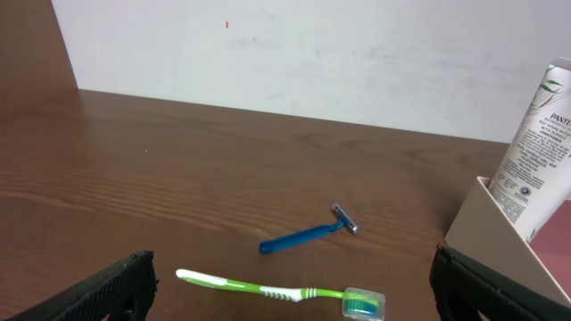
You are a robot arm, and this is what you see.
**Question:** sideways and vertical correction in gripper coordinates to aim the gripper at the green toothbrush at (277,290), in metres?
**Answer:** left: 0.007 / down: 0.146

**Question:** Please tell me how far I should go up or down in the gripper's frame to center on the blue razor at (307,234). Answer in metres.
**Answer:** down: 0.145

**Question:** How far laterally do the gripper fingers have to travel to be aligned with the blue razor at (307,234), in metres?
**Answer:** right: 0.024

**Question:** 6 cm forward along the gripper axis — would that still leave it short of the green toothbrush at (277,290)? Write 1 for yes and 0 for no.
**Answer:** 1

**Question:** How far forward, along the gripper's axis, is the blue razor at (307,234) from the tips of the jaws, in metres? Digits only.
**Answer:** 0.186

